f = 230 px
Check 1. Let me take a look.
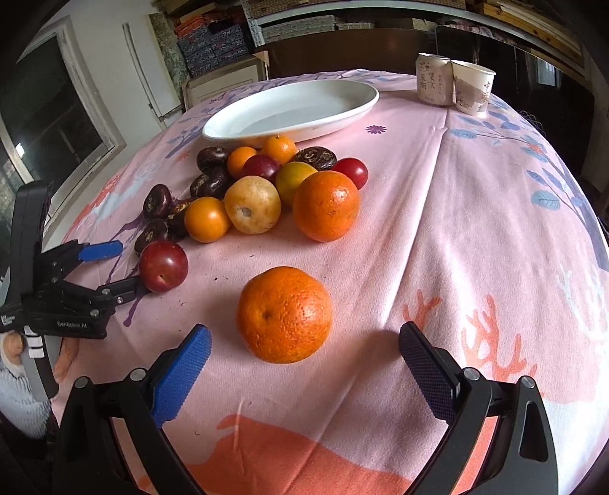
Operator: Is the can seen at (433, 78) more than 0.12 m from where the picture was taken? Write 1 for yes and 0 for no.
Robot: 1
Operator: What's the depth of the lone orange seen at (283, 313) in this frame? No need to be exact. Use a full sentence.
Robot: From where the picture was taken, the lone orange seen at (283, 313) is about 0.10 m away.
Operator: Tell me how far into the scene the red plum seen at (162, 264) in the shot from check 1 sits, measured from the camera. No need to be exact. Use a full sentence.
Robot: The depth of the red plum seen at (162, 264) in the shot from check 1 is 0.15 m.
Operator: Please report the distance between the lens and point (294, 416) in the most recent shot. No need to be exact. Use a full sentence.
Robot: The z-distance from the camera to point (294, 416) in the most recent shot is 0.10 m.
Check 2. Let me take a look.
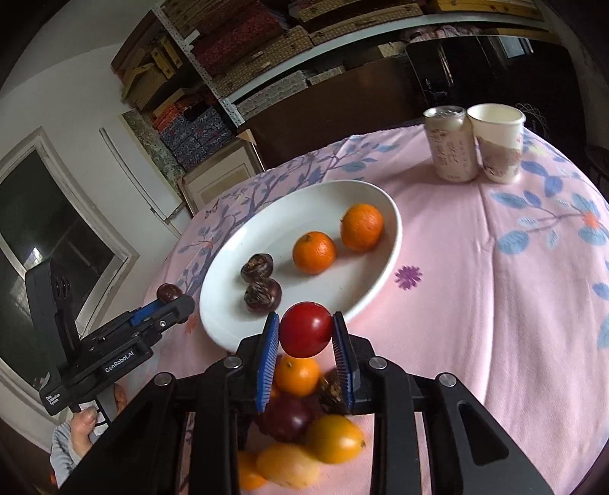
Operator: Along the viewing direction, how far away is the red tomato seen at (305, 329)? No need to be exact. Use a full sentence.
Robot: The red tomato seen at (305, 329) is at a depth of 0.11 m.
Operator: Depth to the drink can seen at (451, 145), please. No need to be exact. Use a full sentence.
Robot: The estimated depth of the drink can seen at (451, 145) from the camera is 0.21 m.
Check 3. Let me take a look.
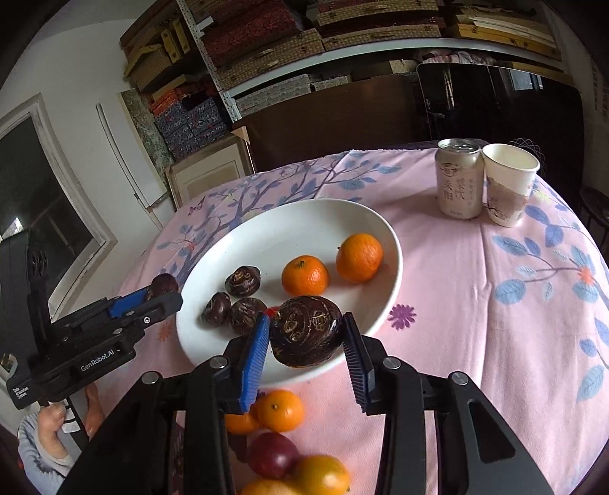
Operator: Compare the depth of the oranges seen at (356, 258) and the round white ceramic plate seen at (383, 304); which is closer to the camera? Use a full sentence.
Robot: Checking the oranges seen at (356, 258) against the round white ceramic plate seen at (383, 304), the one with less depth is the round white ceramic plate.
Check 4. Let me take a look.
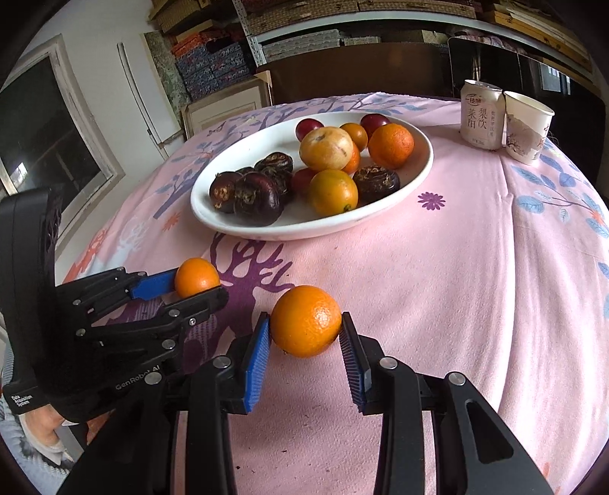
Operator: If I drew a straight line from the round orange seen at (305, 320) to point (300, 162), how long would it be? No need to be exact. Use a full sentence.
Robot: Measured point to point, the round orange seen at (305, 320) and point (300, 162) are 0.22 m apart.
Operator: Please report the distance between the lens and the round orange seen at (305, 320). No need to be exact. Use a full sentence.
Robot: Looking through the camera, the round orange seen at (305, 320) is about 0.10 m away.
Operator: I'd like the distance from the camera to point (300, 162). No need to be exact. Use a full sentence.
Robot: From where the picture was taken, point (300, 162) is about 0.27 m away.
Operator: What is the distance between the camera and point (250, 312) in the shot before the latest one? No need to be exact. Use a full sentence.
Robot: The depth of point (250, 312) in the shot before the latest one is 0.21 m.
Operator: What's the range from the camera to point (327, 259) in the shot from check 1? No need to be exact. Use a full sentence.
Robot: Point (327, 259) in the shot from check 1 sits 0.15 m from the camera.
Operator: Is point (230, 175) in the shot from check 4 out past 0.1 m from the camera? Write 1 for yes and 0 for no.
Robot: 1
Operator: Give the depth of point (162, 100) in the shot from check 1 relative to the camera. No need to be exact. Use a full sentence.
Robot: The photo places point (162, 100) in the shot from check 1 at a depth of 1.06 m.
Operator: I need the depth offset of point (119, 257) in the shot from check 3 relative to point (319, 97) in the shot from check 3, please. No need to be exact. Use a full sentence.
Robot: The distance from the camera to point (119, 257) in the shot from check 3 exceeds that to point (319, 97) in the shot from check 3 by 0.17 m.
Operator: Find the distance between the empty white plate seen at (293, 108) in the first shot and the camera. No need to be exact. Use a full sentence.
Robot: The photo places the empty white plate seen at (293, 108) in the first shot at a depth of 0.33 m.
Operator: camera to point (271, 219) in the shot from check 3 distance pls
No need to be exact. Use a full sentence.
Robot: Measured from the camera, point (271, 219) in the shot from check 3 is 0.34 m away.
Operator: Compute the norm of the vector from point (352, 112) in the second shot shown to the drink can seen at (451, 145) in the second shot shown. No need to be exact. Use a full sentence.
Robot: In the real scene, point (352, 112) in the second shot shown and the drink can seen at (451, 145) in the second shot shown are separated by 0.88 m, point to point.
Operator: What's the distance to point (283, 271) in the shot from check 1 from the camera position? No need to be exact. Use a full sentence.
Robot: Point (283, 271) in the shot from check 1 lies at roughly 0.11 m from the camera.
